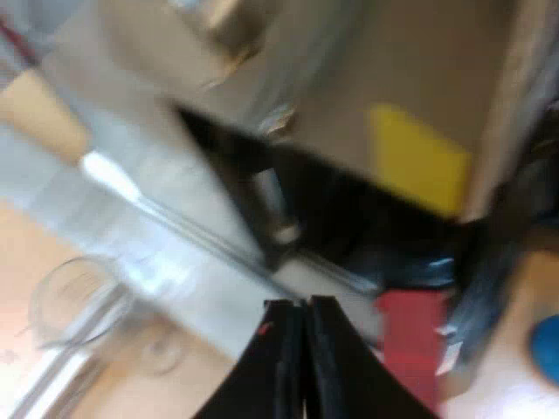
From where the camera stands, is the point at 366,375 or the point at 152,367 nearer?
the point at 366,375

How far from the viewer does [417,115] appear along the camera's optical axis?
0.435ft

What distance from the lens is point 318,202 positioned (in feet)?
1.154

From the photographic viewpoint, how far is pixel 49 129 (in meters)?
0.449

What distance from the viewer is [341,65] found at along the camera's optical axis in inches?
5.26

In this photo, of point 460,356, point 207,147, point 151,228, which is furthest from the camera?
point 151,228

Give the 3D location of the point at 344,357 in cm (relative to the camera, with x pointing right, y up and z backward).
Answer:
(1.0, -2.3, -8.9)

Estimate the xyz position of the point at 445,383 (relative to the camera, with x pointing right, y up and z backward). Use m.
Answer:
(0.096, -0.098, -0.323)

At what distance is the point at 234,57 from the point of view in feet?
0.452

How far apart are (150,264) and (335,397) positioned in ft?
0.972

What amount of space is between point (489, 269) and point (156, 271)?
21.1 cm

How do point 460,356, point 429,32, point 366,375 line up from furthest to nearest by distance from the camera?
point 460,356, point 429,32, point 366,375

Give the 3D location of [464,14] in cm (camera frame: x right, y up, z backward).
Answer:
(3.3, 3.9, -10.0)

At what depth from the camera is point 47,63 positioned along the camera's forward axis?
262 mm

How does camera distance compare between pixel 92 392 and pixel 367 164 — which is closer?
pixel 367 164

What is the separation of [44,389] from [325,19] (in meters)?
0.326

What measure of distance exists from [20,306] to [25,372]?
0.056 meters

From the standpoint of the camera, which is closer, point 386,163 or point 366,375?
point 366,375

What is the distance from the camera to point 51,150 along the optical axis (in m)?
0.444

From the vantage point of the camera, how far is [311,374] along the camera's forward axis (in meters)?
0.102

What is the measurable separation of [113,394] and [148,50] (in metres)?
0.287

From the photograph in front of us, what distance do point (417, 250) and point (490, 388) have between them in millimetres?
102

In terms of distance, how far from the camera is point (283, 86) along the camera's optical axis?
15.7cm
